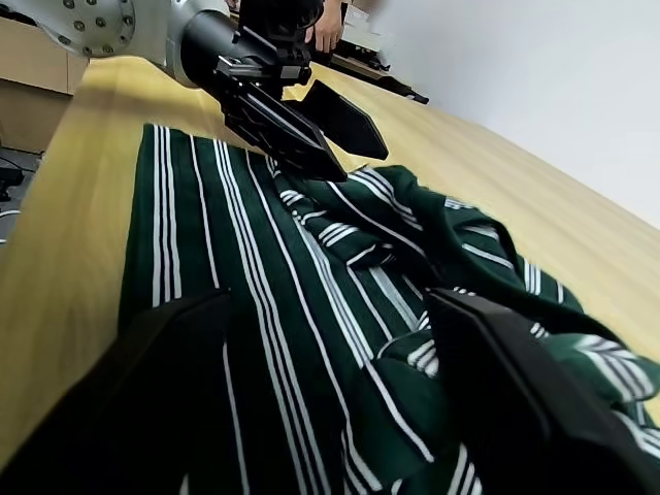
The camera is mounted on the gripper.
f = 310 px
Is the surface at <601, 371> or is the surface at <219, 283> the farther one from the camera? The surface at <219, 283>
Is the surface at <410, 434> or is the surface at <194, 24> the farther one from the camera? The surface at <194, 24>
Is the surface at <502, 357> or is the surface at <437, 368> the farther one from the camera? The surface at <437, 368>
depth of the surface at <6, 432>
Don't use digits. Three inches
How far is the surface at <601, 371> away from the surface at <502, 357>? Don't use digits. Three inches
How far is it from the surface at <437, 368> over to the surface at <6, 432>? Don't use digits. Five inches
